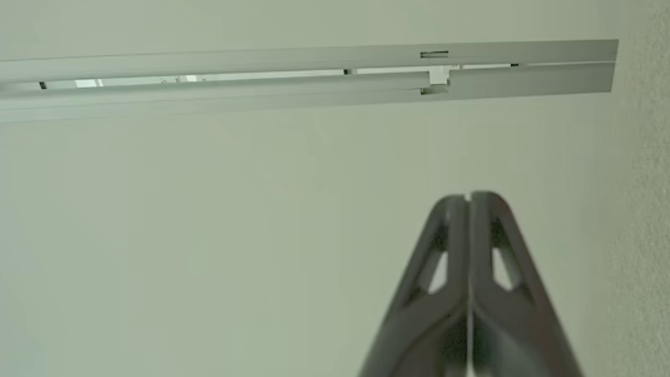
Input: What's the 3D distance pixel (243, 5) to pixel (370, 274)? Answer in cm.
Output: roughly 43.0 cm
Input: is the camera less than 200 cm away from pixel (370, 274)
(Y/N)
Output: Y
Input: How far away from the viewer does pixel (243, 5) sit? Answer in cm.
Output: roughly 75.3 cm
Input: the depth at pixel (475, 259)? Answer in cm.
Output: roughly 8.8 cm
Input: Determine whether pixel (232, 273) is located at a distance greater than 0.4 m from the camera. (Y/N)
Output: Y
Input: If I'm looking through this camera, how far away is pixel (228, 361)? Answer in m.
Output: roughly 1.067 m
